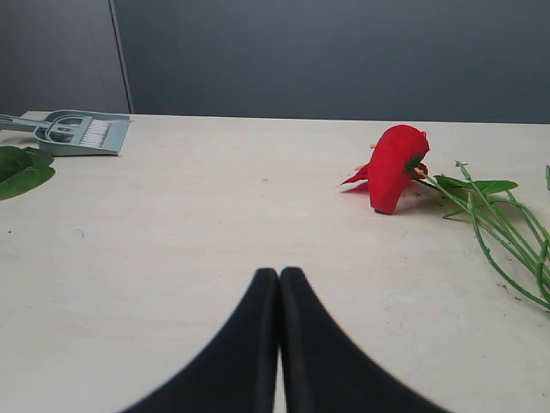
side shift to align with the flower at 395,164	5 in to the right
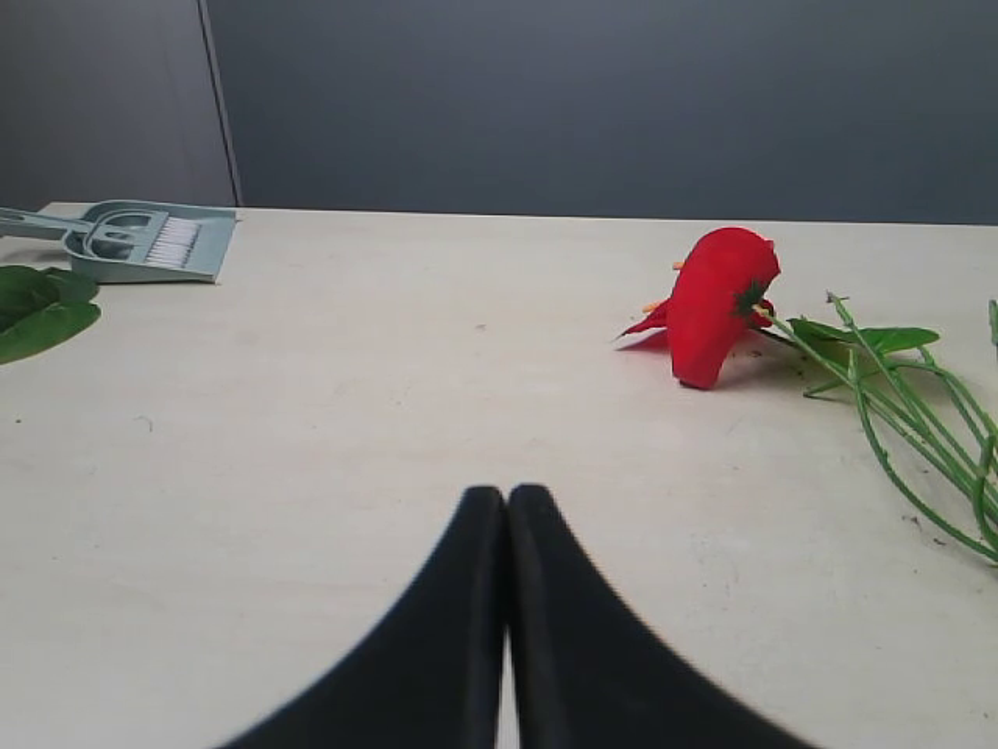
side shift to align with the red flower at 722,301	5 in to the right
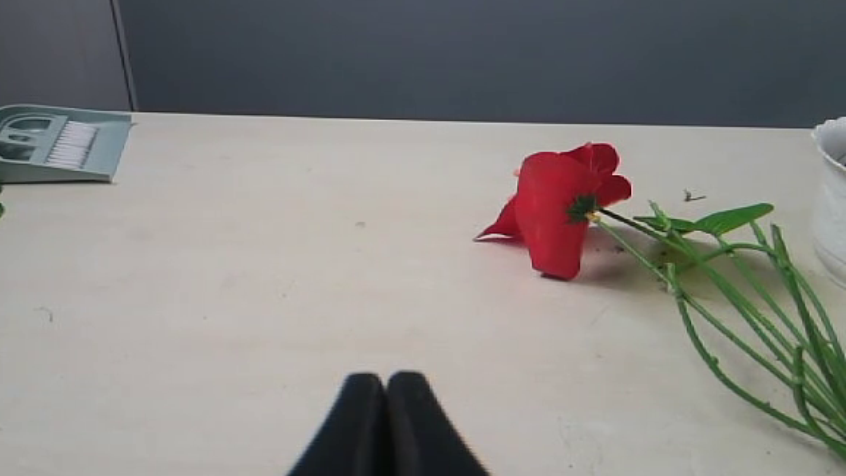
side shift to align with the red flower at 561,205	4 in to the right
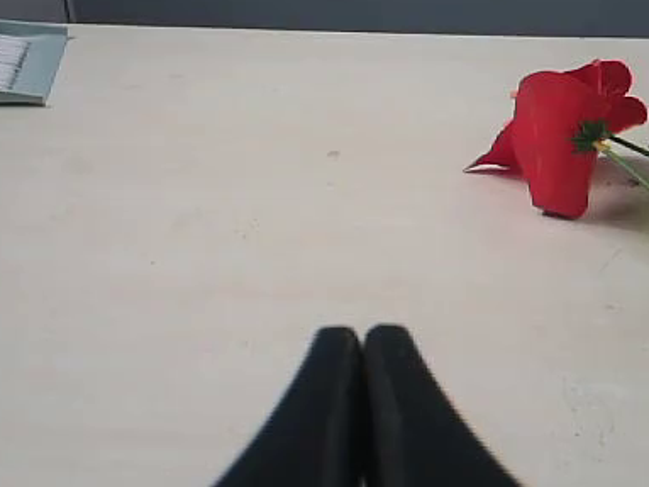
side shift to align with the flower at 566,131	4 in to the right
